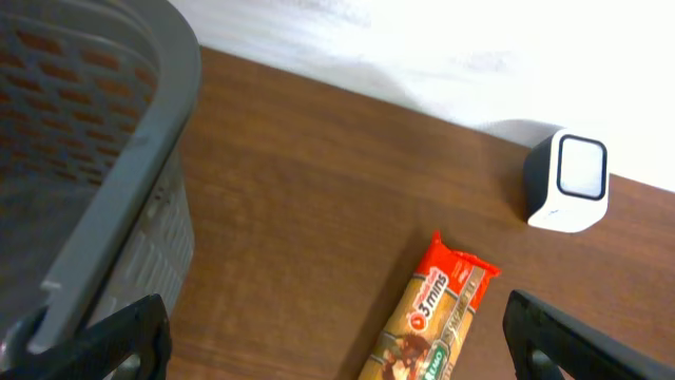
(1) From where this photo was taken, how far away is the spot at (254, 235) in cm? Leave out the unit.
Solution: 42.4
(2) depth of the spot at (181, 31)
Use cm. Leave out the unit.
Solution: 18.1
(3) I'd like the distance from the camera to the spot at (281, 249). Use cm. Leave out the unit.
Solution: 42.2
